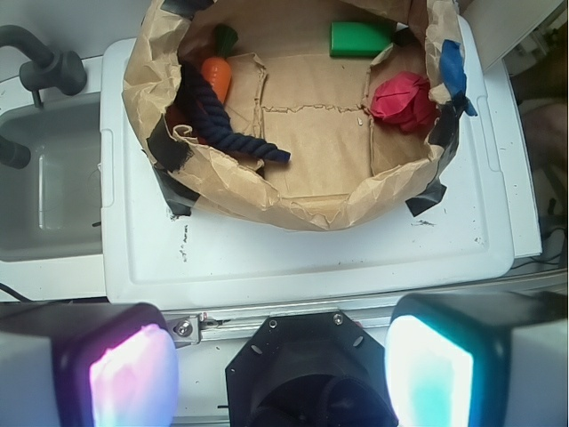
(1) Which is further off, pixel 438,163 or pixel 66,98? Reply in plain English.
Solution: Probably pixel 66,98.
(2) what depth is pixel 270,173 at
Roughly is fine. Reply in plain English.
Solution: It's roughly 29 cm from the lens.
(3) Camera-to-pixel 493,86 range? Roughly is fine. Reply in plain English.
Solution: About 30 cm.
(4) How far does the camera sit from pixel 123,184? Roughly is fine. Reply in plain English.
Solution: The depth is 30 cm.
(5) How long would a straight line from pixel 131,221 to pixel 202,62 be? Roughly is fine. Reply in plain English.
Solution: It comes to 18 cm.
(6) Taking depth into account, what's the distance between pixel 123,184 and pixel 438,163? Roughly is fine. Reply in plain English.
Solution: I get 28 cm.
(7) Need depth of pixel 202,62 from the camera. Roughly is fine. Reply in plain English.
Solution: Close to 29 cm.
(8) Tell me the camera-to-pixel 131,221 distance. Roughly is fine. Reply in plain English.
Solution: About 30 cm from the camera.
